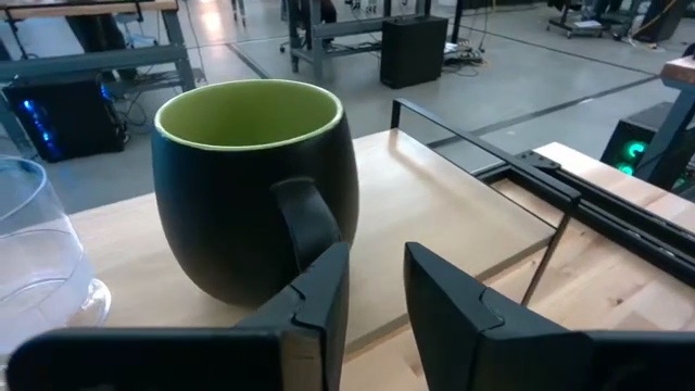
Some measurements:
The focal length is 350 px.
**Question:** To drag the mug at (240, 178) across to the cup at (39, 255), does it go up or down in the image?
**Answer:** Down

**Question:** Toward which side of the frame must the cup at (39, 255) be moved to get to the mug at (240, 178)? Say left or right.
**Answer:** Right

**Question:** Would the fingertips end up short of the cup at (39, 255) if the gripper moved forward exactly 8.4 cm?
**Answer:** Nope

